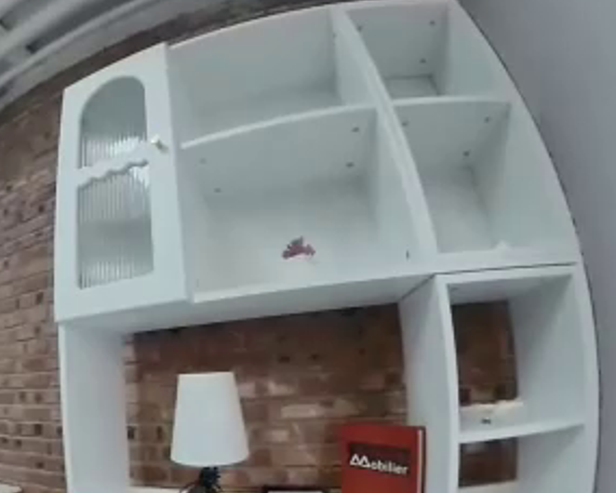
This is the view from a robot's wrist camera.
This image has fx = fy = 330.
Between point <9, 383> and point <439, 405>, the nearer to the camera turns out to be point <439, 405>.
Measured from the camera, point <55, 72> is 127.3 cm away.
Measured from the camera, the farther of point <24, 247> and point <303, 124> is point <24, 247>.
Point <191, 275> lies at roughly 56.9 cm from the camera.
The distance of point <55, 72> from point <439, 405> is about 194.0 cm.
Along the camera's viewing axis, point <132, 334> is 82.2 cm out.
